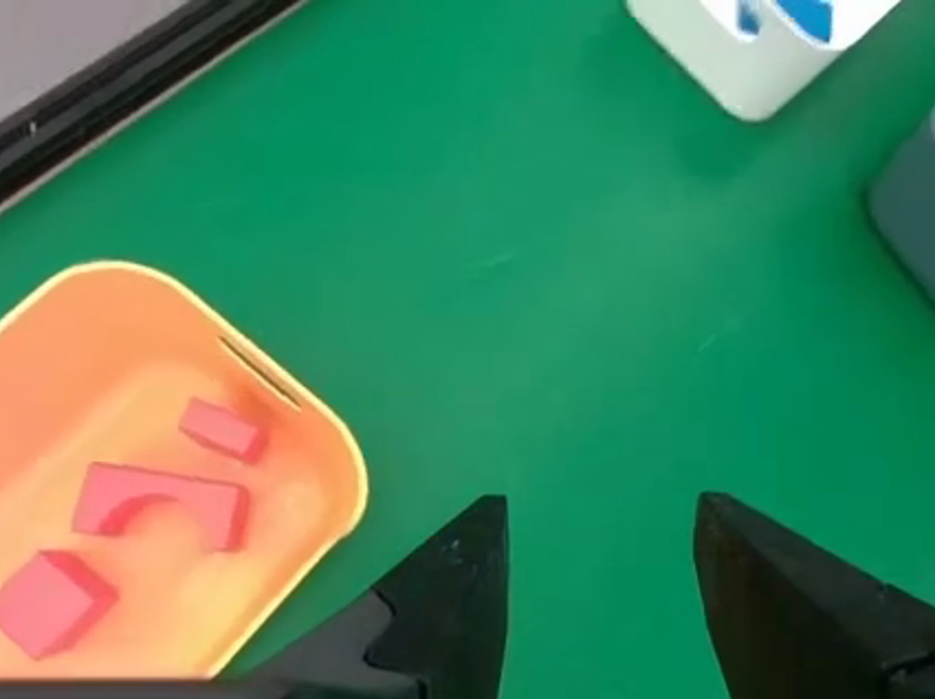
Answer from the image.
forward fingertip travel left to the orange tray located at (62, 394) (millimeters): 184
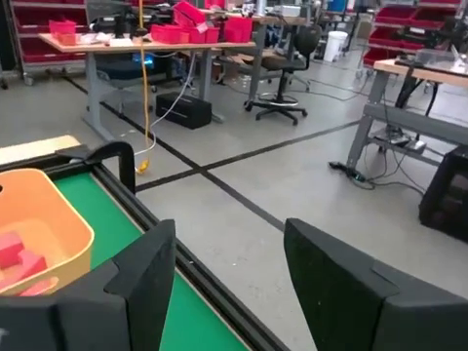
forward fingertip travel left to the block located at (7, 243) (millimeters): 220
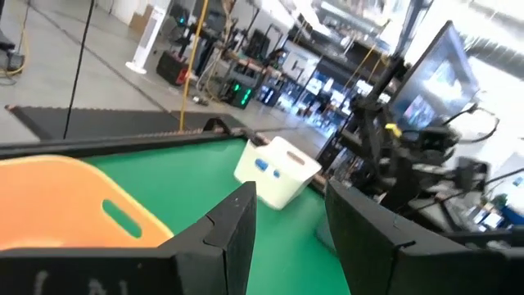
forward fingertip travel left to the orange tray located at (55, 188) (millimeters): 95
